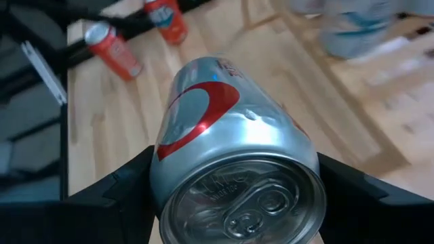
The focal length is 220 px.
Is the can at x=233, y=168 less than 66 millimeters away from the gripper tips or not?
Yes.

